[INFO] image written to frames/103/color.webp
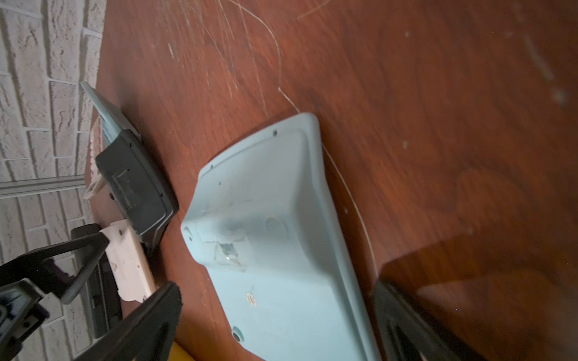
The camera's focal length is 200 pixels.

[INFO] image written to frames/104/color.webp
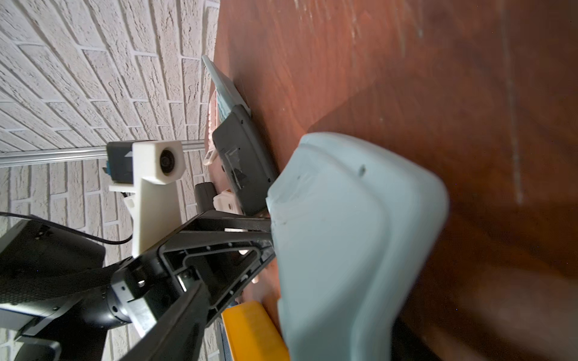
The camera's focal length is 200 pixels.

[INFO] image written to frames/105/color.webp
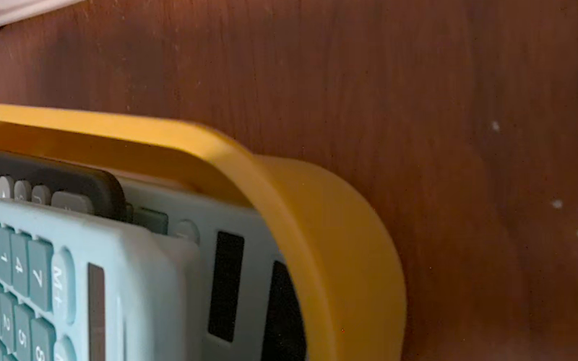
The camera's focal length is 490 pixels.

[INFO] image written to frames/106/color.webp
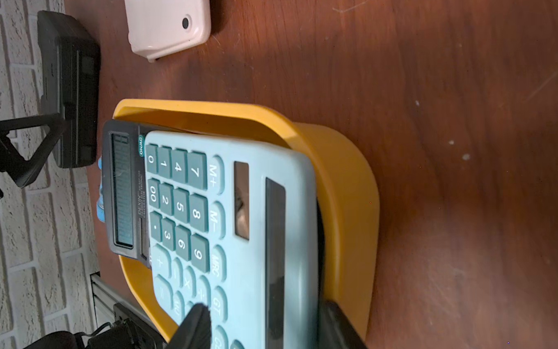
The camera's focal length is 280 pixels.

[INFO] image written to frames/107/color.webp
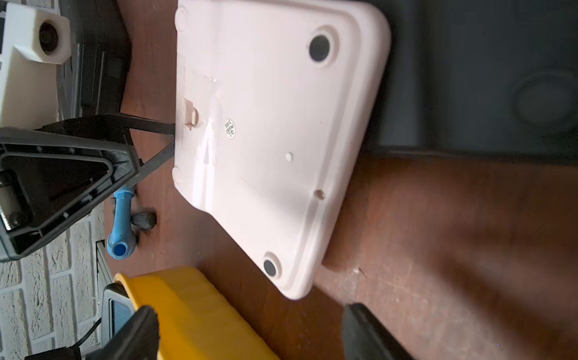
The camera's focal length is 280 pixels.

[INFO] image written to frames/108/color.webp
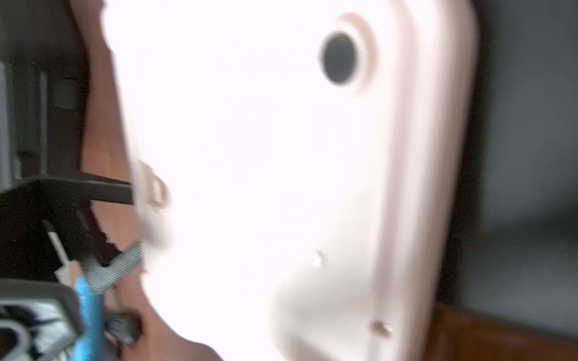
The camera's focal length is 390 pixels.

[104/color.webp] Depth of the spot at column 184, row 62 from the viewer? 19.0 in.
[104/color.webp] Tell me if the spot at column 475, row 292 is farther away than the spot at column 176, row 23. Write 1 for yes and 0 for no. 0
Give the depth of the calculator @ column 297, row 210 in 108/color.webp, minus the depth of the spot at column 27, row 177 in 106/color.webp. -6.7 in.
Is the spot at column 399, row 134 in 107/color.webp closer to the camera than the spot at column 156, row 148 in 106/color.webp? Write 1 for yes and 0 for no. 1
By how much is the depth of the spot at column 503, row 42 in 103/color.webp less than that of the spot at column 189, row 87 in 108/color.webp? 2.1 in.
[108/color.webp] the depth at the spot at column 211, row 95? 4.2 in.
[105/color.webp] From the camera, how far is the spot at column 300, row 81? 6.6 in.
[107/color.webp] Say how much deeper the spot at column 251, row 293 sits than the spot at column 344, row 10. 4.2 in.
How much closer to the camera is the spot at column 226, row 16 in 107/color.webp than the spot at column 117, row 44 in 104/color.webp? 11.5 in.
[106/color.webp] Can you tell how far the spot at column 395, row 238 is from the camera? 5.7 in.
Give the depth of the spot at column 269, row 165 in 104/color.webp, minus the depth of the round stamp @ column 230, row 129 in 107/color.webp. 2.7 in.
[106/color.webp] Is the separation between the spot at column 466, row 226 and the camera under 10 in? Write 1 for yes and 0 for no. 1
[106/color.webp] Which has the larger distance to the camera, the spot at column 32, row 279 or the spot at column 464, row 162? The spot at column 32, row 279.
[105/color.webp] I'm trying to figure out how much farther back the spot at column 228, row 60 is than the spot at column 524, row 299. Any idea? 2.0 in.
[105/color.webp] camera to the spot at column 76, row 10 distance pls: 9.4 in.
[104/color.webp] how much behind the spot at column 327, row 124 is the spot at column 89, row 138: 22.6 in.
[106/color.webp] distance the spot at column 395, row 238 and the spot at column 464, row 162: 1.8 in.
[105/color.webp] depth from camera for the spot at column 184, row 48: 7.7 in.
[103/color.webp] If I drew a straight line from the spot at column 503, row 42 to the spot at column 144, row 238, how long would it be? 12.2 in.
